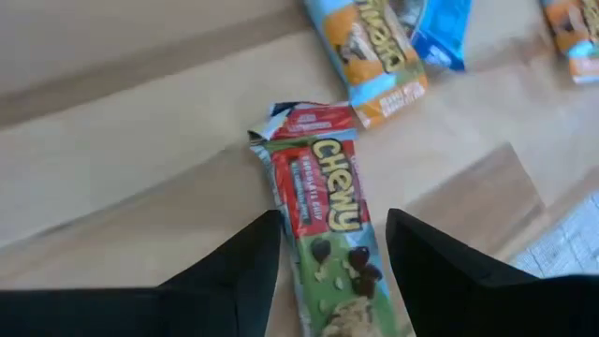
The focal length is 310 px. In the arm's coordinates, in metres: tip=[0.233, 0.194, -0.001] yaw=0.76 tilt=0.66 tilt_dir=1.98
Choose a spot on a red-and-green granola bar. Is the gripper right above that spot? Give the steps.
Red-and-green granola bar: at (323, 225)
Where the gripper would land: (334, 221)
Offset right in the image ≈ -0.006 m
Offset up in the image ≈ -0.002 m
Image right, in the arm's axes = (cos(yaw), sin(yaw)) = (cos(0.76), sin(0.76)) = (0.725, 0.689)
Image up, in the arm's axes = (-sin(yaw), cos(yaw)) = (-0.689, 0.725)
Move = offset right * image right + offset up * image up = -0.006 * (0.725, 0.689) + (-0.002) * (-0.689, 0.725) = (-0.003, -0.006) m
New position = tip + move = (0.233, 0.194) + (-0.003, -0.006) = (0.230, 0.188) m
Length of the move = sqrt((-0.003)^2 + (-0.006)^2) = 0.007 m
Lined up (within 0.02 m)? 0.007 < 0.02, so yes
